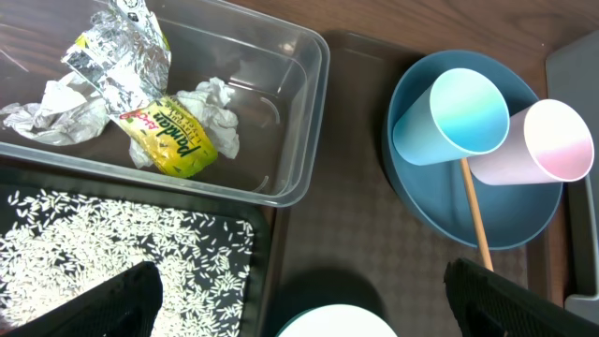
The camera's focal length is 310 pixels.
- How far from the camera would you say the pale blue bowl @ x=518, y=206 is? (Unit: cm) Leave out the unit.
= 31.7
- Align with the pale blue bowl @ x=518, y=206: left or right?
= right
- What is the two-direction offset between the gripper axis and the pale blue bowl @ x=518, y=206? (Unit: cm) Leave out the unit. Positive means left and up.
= (-22.9, -10.3)
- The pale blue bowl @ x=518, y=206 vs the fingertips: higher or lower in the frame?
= higher
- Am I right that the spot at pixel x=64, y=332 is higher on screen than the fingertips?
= no
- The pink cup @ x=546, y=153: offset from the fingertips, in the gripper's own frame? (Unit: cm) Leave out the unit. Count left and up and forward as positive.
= (-23.8, -4.2, 20.0)
